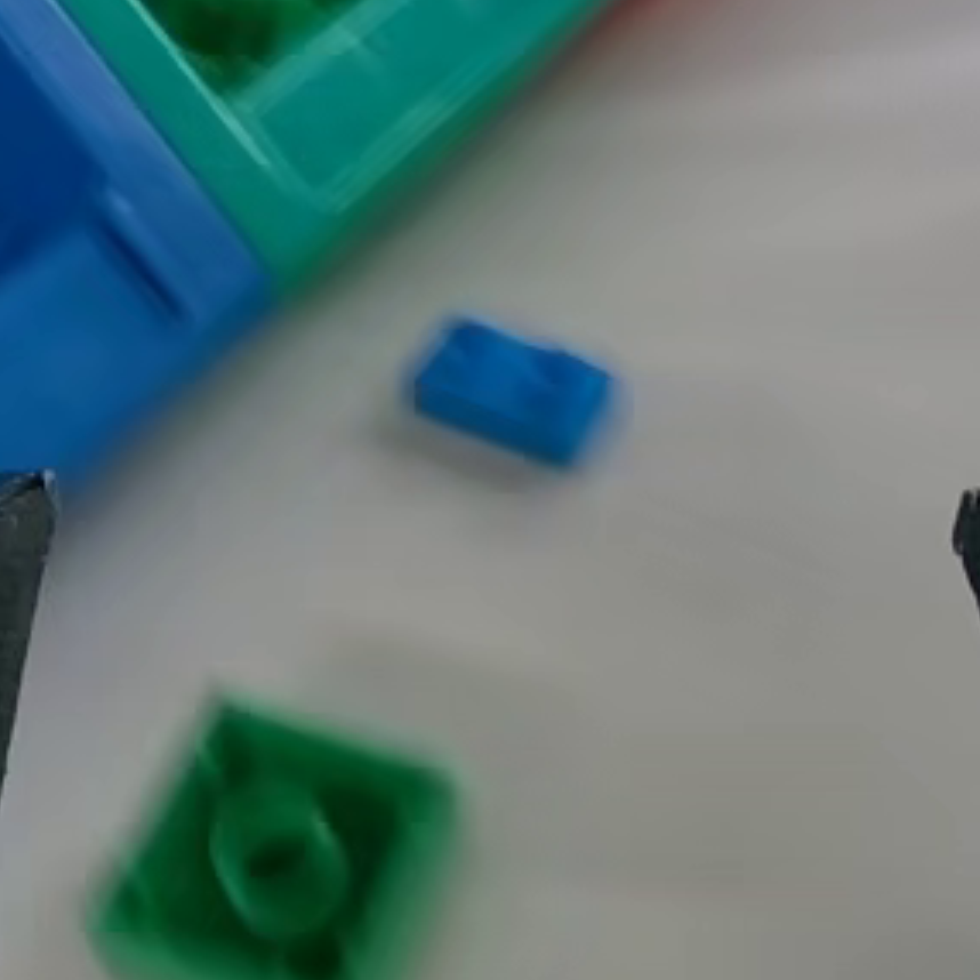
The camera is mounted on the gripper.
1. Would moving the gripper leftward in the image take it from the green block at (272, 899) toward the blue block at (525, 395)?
no
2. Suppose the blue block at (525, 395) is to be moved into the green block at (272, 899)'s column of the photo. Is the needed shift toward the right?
no
